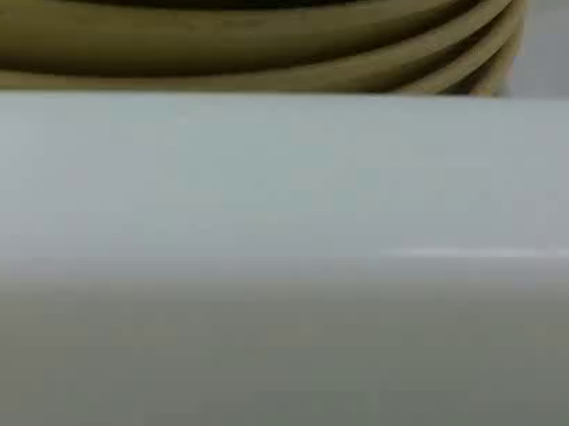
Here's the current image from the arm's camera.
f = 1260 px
- Checking: how far is pixel (227, 204) from my camera right now in centimetres?
- The depth of pixel (227, 204) is 12.0 cm.
- From the camera, how far is pixel (541, 192) in centimetres?
- The distance from the camera to pixel (541, 192) is 12.5 cm.
- How far is pixel (418, 48) from me, looking through this camera in centimetres?
- From where the picture was taken, pixel (418, 48) is about 20.8 cm away.
- Camera distance of pixel (148, 330) in centimetres?
- In camera coordinates, pixel (148, 330) has a depth of 12.2 cm.
- Estimate depth: pixel (438, 49). (Unit: centimetres)
- The distance from the camera to pixel (438, 49) is 21.2 cm.
- Estimate the distance from the camera to pixel (35, 377). (Unit: centimetres)
- Along the camera's viewing axis, pixel (35, 377) is 12.8 cm out.
- Tell me the distance between the camera and pixel (450, 395). (Unit: centimetres)
- Pixel (450, 395) is at a depth of 13.4 cm.
- If you stretched a string from pixel (450, 395) straight to pixel (418, 48), how long would it be in centimetres?
- In the real scene, pixel (450, 395) and pixel (418, 48) are separated by 8.7 cm, point to point.
